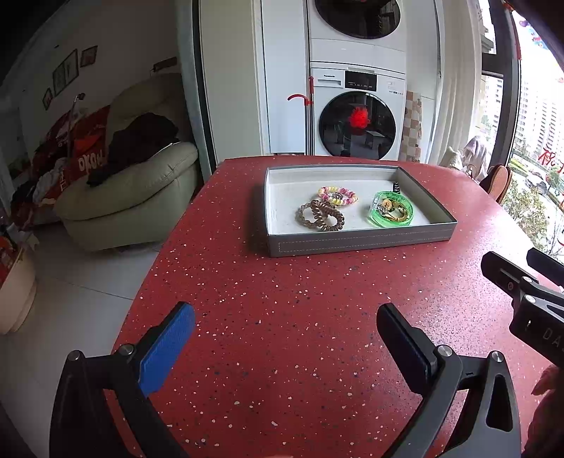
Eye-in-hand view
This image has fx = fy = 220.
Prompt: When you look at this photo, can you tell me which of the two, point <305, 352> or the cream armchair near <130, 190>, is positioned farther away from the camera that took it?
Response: The cream armchair near <130, 190>

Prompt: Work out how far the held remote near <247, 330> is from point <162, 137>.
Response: Not visible

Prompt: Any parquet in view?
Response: No

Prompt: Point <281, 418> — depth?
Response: ~13.4 cm

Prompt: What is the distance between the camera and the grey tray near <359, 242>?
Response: ~26.8 cm

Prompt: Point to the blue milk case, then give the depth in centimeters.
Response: Not in this picture

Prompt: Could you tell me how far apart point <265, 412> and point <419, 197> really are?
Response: ~41.8 cm

